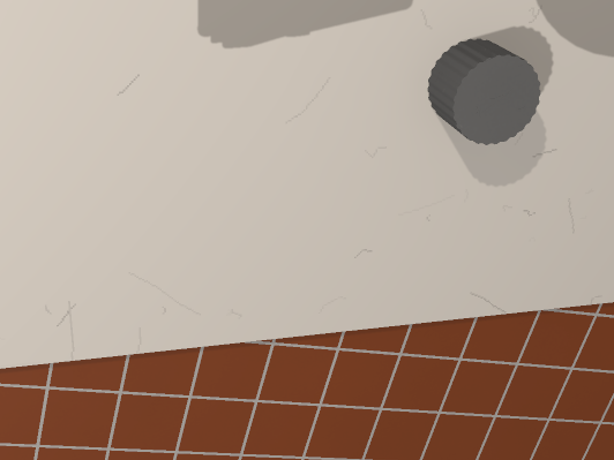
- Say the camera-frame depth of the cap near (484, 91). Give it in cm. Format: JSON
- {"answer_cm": 22.1}
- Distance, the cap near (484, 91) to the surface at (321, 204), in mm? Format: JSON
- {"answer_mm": 54}
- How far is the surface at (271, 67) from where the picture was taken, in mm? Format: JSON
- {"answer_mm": 219}
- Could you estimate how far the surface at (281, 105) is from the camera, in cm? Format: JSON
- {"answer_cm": 22.5}
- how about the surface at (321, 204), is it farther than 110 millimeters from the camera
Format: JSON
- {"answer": true}
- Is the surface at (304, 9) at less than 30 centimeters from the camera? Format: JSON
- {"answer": true}
